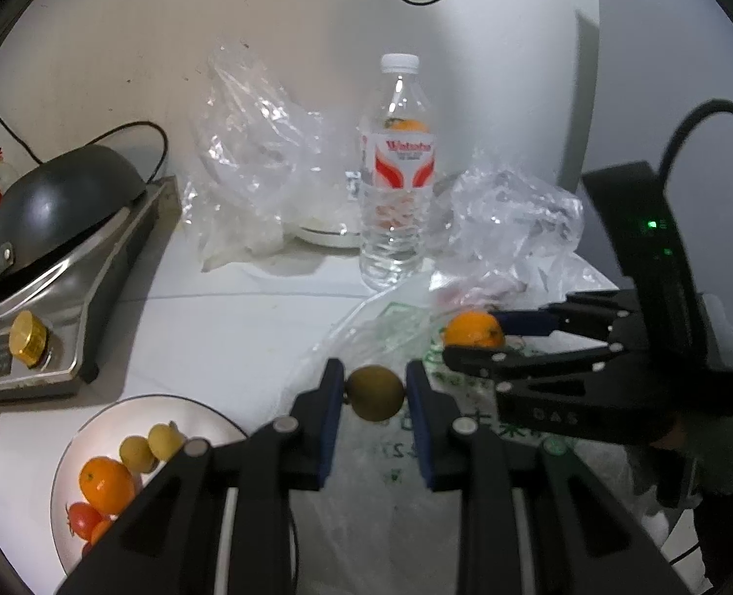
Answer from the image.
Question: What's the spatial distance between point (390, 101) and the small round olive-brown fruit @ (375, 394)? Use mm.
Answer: 219 mm.

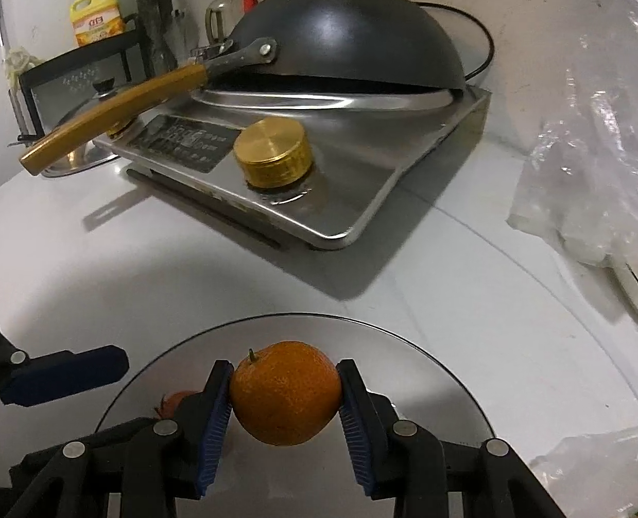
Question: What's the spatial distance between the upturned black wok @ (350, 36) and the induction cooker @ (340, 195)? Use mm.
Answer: 191 mm.

